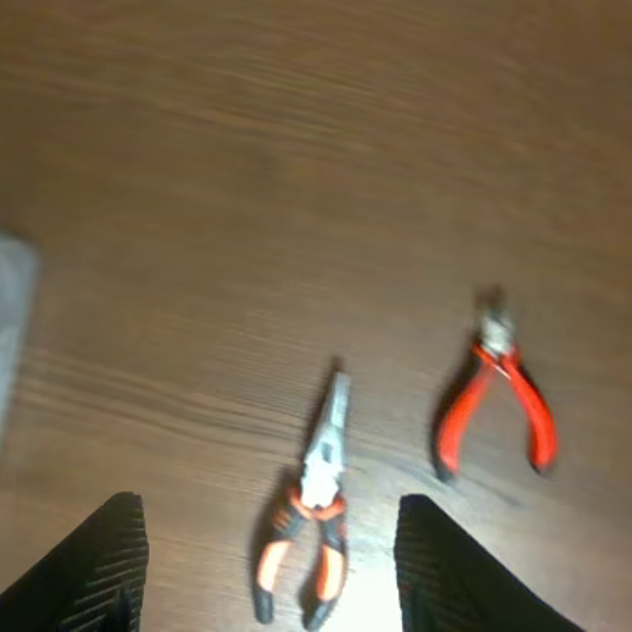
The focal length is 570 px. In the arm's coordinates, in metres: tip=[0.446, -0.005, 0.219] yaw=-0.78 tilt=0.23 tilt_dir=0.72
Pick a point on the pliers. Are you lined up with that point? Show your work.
Pliers: at (313, 502)
Going straight down, the gripper lands at: (262, 295)
Gap right in the picture ~ 0.030 m
Gap up in the picture ~ -0.120 m
Picture right, in the arm's axes = (cos(yaw), sin(yaw)) = (cos(-0.78), sin(-0.78)) = (0.711, -0.703)
Picture up, in the arm's axes = (-sin(yaw), cos(yaw)) = (0.703, 0.711)
Move = gap right * picture right + gap up * picture up = 0.030 * (0.711, -0.703) + (-0.120) * (0.703, 0.711) = (-0.063, -0.106) m
Goal = tip + move = (0.446, -0.005) + (-0.063, -0.106) = (0.383, -0.111) m
Length of the move = sqrt((-0.063)**2 + (-0.106)**2) = 0.123 m
Lined up (within 0.02 m)? 0.123 >= 0.02, so no
